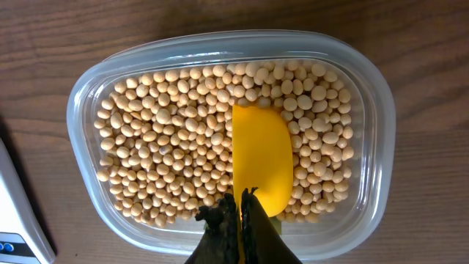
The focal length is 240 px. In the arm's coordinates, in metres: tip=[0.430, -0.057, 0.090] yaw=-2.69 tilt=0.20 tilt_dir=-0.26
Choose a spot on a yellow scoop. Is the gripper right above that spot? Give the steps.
Yellow scoop: at (262, 160)
Where the gripper would land: (239, 188)
Error right in the picture ~ 0.011 m
Error up in the picture ~ 0.013 m
Picture right, in the arm's axes = (cos(yaw), sin(yaw)) = (cos(-2.69), sin(-2.69)) = (-0.900, -0.436)
Picture up, in the arm's axes = (-sin(yaw), cos(yaw)) = (0.436, -0.900)
Move = error right * picture right + error up * picture up = 0.011 * (-0.900, -0.436) + 0.013 * (0.436, -0.900) = (-0.004, -0.016) m
Goal = tip + move = (0.430, -0.057) + (-0.004, -0.016) = (0.426, -0.073) m
Distance to move = sqrt((-0.004)**2 + (-0.016)**2) = 0.016 m
Lined up (within 0.02 m)? 0.016 < 0.02, so yes
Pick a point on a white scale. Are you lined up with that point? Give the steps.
White scale: at (25, 246)
Where the gripper would land: (239, 188)
Error right in the picture ~ -0.241 m
Error up in the picture ~ -0.135 m
Picture right, in the arm's axes = (cos(yaw), sin(yaw)) = (cos(-2.69), sin(-2.69)) = (-0.900, -0.436)
Picture up, in the arm's axes = (-sin(yaw), cos(yaw)) = (0.436, -0.900)
Move = error right * picture right + error up * picture up = -0.241 * (-0.900, -0.436) + (-0.135) * (0.436, -0.900) = (0.158, 0.227) m
Goal = tip + move = (0.430, -0.057) + (0.158, 0.227) = (0.588, 0.170) m
Distance to move = sqrt(0.158**2 + 0.227**2) = 0.277 m
Lined up (within 0.02 m)? 0.277 >= 0.02, so no
